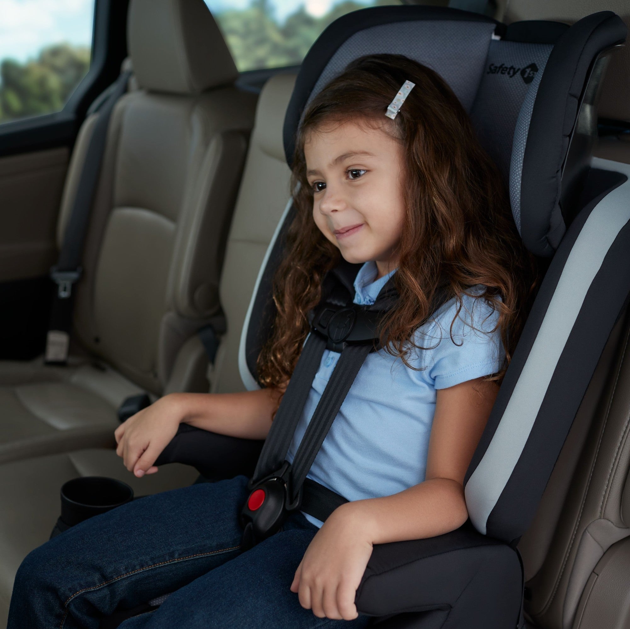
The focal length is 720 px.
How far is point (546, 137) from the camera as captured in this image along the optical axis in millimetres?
896

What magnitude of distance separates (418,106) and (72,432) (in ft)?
3.84

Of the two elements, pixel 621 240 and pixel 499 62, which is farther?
pixel 499 62

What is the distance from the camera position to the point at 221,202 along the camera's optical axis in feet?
6.32

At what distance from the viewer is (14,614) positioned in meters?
1.05

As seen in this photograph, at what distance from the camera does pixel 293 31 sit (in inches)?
162

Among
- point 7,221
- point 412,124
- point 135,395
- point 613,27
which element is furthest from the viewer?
point 7,221

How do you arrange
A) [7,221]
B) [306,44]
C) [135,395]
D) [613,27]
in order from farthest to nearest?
[306,44] → [7,221] → [135,395] → [613,27]

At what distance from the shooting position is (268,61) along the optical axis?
11.2ft

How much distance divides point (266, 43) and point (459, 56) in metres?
3.15

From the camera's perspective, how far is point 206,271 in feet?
6.41

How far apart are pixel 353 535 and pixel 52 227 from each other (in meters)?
2.00

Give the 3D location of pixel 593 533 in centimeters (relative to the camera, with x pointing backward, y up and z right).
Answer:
(-108, -33, 42)

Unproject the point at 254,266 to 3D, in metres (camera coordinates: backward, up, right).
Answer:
(-1.73, 0.11, -0.14)

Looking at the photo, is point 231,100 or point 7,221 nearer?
point 231,100

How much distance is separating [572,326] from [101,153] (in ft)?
6.01

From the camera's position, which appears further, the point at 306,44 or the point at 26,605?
the point at 306,44

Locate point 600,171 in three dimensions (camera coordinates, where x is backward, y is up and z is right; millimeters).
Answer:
(-1073, 213, 423)

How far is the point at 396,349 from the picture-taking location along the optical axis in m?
1.07

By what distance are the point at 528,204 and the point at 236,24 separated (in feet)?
12.0

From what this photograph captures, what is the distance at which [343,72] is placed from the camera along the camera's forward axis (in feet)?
3.91

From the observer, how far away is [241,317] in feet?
5.69

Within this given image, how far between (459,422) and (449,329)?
13cm
